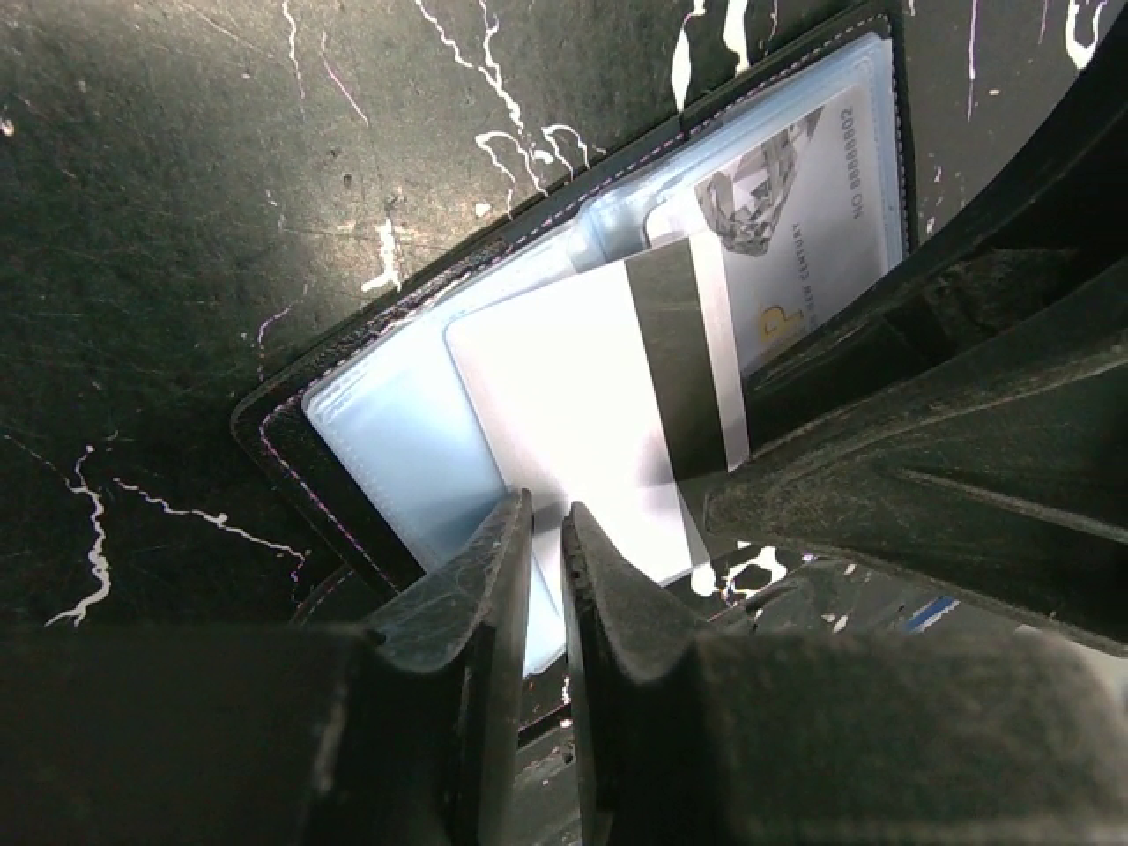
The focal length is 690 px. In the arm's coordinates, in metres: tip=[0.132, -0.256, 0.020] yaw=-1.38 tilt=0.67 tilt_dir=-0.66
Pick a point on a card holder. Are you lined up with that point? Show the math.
Card holder: pixel (388, 406)
Spot straight below the gripper: (540, 512)
Error right in the picture ≈ -0.030 m
Error up in the picture ≈ 0.030 m
Picture right, in the arm's axes = (cos(yaw), sin(yaw)) = (cos(-1.38), sin(-1.38)) = (0.190, -0.982)
Picture up, in the arm's axes = (-sin(yaw), cos(yaw)) = (0.982, 0.190)
Move = error right * picture right + error up * picture up = -0.030 * (0.190, -0.982) + 0.030 * (0.982, 0.190) = (0.024, 0.035) m
New position = tip + move = (0.132, -0.256) + (0.024, 0.035) = (0.156, -0.221) m
Length of the move = sqrt(0.024^2 + 0.035^2) = 0.042 m
Lined up (within 0.02 m)? 0.042 >= 0.02, so no
